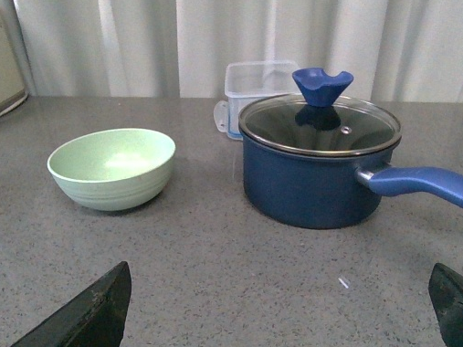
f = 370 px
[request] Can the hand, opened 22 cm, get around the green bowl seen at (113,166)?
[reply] yes
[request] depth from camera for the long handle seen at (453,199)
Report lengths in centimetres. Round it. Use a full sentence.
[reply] The range from the camera to the long handle seen at (453,199) is 26 cm.
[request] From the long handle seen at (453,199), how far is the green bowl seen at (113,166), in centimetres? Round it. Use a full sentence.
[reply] The segment joining the long handle seen at (453,199) and the green bowl seen at (113,166) has a length of 37 cm.
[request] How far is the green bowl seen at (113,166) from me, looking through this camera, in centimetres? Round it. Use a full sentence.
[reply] The green bowl seen at (113,166) lies at roughly 45 cm from the camera.
